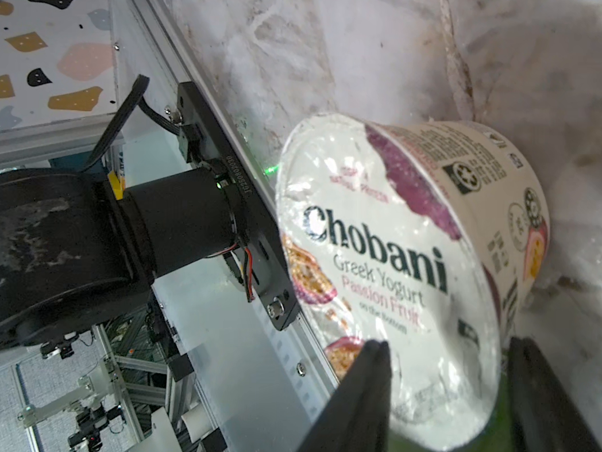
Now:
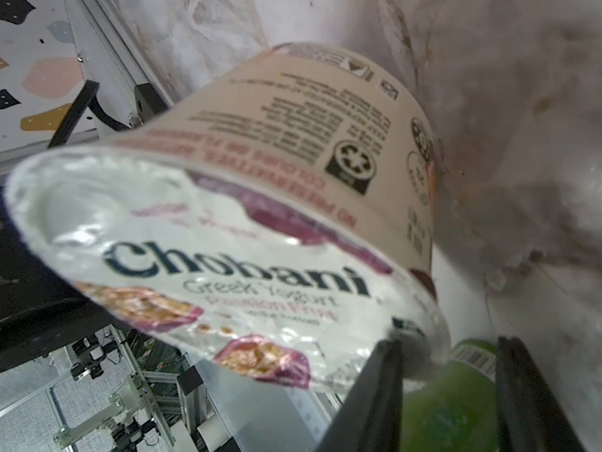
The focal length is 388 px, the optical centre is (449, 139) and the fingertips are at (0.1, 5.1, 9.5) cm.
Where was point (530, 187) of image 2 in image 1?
[565, 224]
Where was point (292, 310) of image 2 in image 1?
[391, 308]
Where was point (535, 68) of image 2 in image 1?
[580, 131]
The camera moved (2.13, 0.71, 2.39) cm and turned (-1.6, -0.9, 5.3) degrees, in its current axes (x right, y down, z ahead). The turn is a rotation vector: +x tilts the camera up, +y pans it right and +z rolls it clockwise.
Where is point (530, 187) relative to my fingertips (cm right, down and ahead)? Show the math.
In image 1: (565, 224)
Lens distortion: small
Corrected for the turn = (565, 224) rotated by (1.6, 0.9, -5.3) degrees = (578, 202)
Parallax in x = 578 - 530 = 48 px
Pixels from centre = 578 - 449 = 129 px
Depth = (focal length · move right - pixels from centre · move ahead) / parallax = (388 · 2.13 - 129 · 2.39) / 48 = (826.44 - 308.31) / 48 = 518.13 / 48 = 10.8 cm
Right of the camera = (x - centre x) · depth / focal length = (530 - 449) · 10.8 / 388 = 2.3 cm
Down from the camera = (y - centre y) · depth / focal length = (187 - 139) · 10.8 / 388 = 1.3 cm
From the fingertips = (right, down, depth) - fingertips = (2.3, 1.3, 10.8) - (0.1, 5.1, 9.5) = (2.2, -3.8, 1.3) cm
Between the fingers? no
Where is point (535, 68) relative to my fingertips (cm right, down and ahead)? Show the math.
In image 1: (580, 131)
Lens distortion: small
Corrected for the turn = (580, 131) rotated by (1.6, 0.9, -5.3) degrees = (585, 108)
Parallax in x = 585 - 535 = 50 px
Pixels from centre = 585 - 449 = 136 px
Depth = (focal length · move right - pixels from centre · move ahead) / parallax = (388 · 2.13 - 136 · 2.39) / 50 = (826.44 - 325.04) / 50 = 501.4 / 50 = 10.0 cm
Right of the camera = (x - centre x) · depth / focal length = (535 - 449) · 10.0 / 388 = 2.2 cm
Down from the camera = (y - centre y) · depth / focal length = (68 - 139) · 10.0 / 388 = -1.8 cm
From the fingertips = (right, down, depth) - fingertips = (2.2, -1.8, 10.0) - (0.1, 5.1, 9.5) = (2.1, -6.9, 0.5) cm
Between the fingers? no
